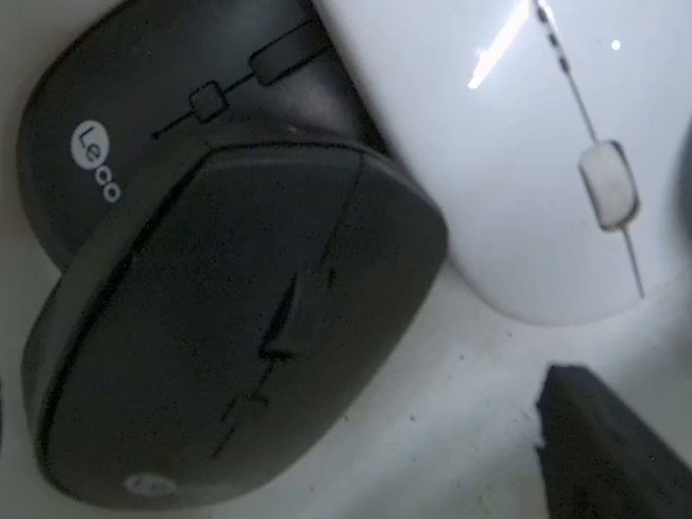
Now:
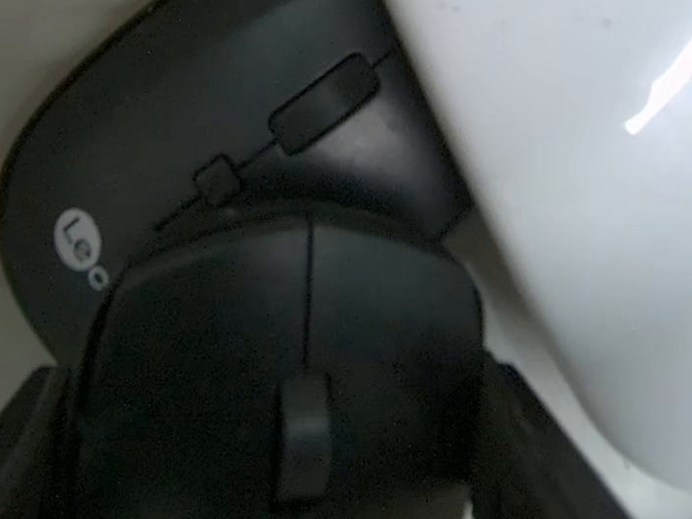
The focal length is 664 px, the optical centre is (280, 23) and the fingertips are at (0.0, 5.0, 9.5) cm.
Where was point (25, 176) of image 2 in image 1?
[50, 98]
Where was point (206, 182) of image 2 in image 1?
[199, 101]
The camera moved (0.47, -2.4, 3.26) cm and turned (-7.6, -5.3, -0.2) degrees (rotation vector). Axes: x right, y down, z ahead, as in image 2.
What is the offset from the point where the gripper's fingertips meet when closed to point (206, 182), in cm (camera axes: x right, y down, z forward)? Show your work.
In image 1: (199, 101)
Lens distortion: small
With the camera's turn undone = (199, 101) rotated by (7.6, 5.3, 0.2) degrees = (261, 12)
Parallax in y = 12 - 182 = -170 px
Pixels from centre = 12 - 23 = -11 px
Depth = (focal length * move down - pixels from centre * move ahead) / parallax = (664 * (-2.4) - (-11) * 3.26) / (-170) = (-1593.6 - (-35.86)) / (-170) = -1557.74 / (-170) = 9.2 cm
Right of the camera ~ -1.0 cm
Down from the camera ~ 2.0 cm
From the fingertips = (right, down, depth) - fingertips = (-1.0, 2.0, 9.2) - (0.0, 5.0, 9.5) = (-1.0, -3.0, -0.3) cm
Between the fingers? no
